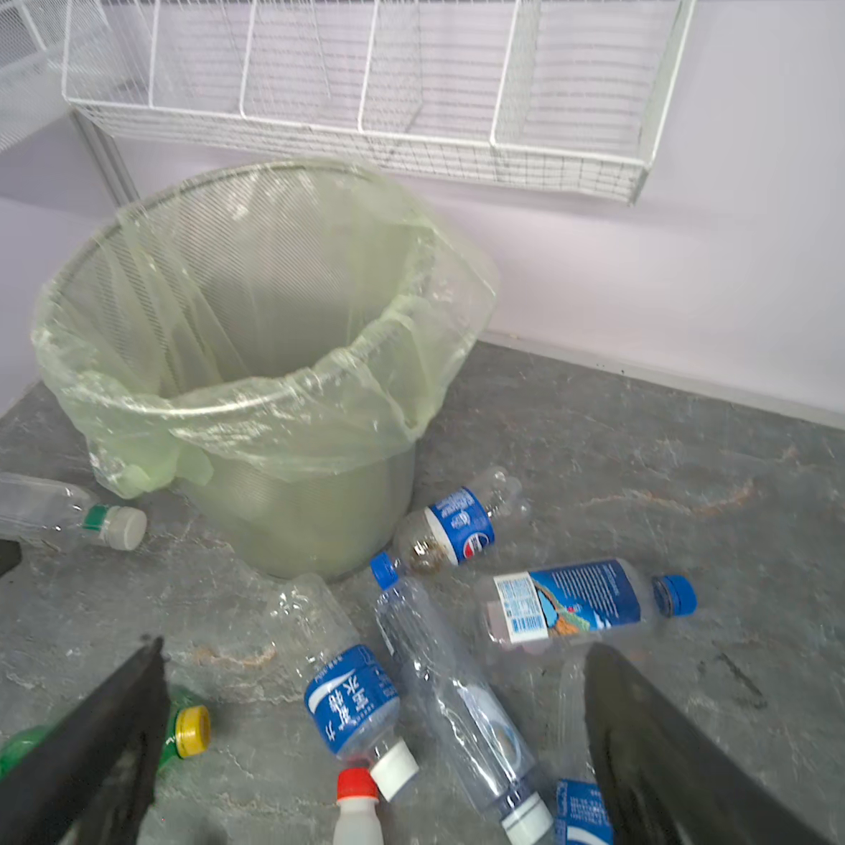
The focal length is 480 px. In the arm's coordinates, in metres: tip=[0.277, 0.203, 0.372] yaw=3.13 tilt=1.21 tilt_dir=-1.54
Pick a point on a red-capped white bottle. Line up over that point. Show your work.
Red-capped white bottle: pixel (359, 801)
Going straight down, the gripper lands at: (423, 820)
Offset right in the image ≈ -0.044 m
Offset up in the image ≈ 0.008 m
Image right, in the arm's axes = (cos(yaw), sin(yaw)) = (cos(3.13), sin(3.13)) = (-1.000, 0.012)
Image up, in the arm's axes = (-sin(yaw), cos(yaw)) = (-0.012, -1.000)
Move = offset right · image right + offset up · image up = -0.044 · (-1.000, 0.012) + 0.008 · (-0.012, -1.000) = (0.044, -0.009) m
Goal = tip + move = (0.277, 0.203) + (0.044, -0.009) = (0.321, 0.194) m
Length of the move = √(0.044² + (-0.009)²) = 0.045 m
Lined up before the move (within 0.02 m)? 0.045 ≥ 0.02, so no
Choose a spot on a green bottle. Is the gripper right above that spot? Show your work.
Green bottle: pixel (191, 724)
Going straight down, the gripper lands at: (423, 820)
Offset right in the image ≈ -0.173 m
Offset up in the image ≈ 0.053 m
Image right, in the arm's axes = (cos(yaw), sin(yaw)) = (cos(3.13), sin(3.13)) = (-1.000, 0.012)
Image up, in the arm's axes = (-sin(yaw), cos(yaw)) = (-0.012, -1.000)
Move = offset right · image right + offset up · image up = -0.173 · (-1.000, 0.012) + 0.053 · (-0.012, -1.000) = (0.172, -0.055) m
Goal = tip + move = (0.277, 0.203) + (0.172, -0.055) = (0.449, 0.148) m
Length of the move = √(0.172² + (-0.055)²) = 0.181 m
Lined up (within 0.02 m)? 0.181 ≥ 0.02, so no
